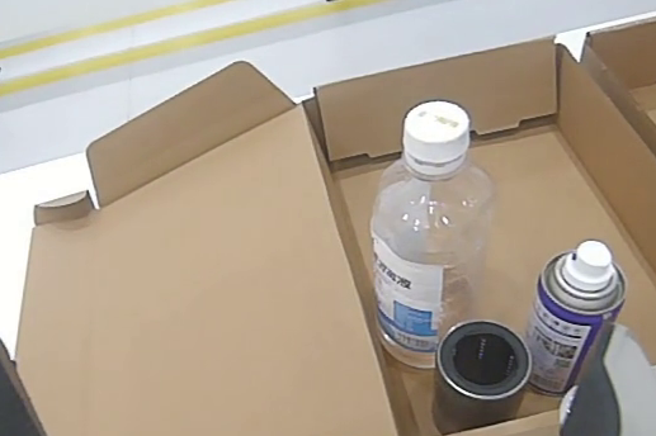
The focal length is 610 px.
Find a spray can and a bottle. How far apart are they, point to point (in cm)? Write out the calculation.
Spray can: pixel (581, 284), depth: about 30.4 cm
Bottle: pixel (434, 200), depth: about 29.8 cm
Offset in the image plane: about 8.6 cm
Depth offset = 30.4 - 29.8 = 0.6 cm
Distance = sqrt(offset in the image plane^2 + depth offset^2) = sqrt(8.6^2 + 0.6^2) = 8.6 cm
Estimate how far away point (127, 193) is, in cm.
53.8
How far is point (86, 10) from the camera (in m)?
2.310
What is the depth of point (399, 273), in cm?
33.5
